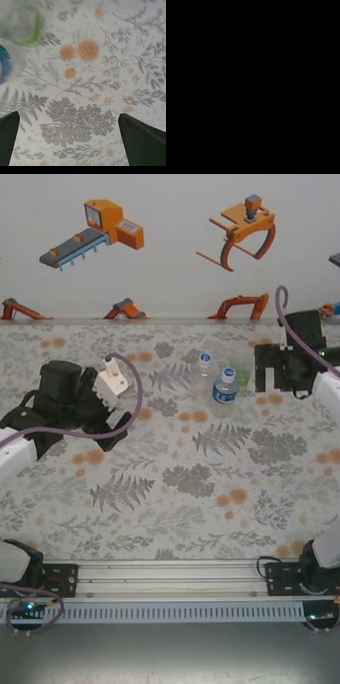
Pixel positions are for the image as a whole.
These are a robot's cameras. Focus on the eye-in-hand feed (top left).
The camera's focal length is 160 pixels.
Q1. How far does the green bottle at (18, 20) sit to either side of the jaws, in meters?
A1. 0.094 meters left.

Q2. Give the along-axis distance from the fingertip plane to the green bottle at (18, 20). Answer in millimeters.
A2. 204 millimeters.

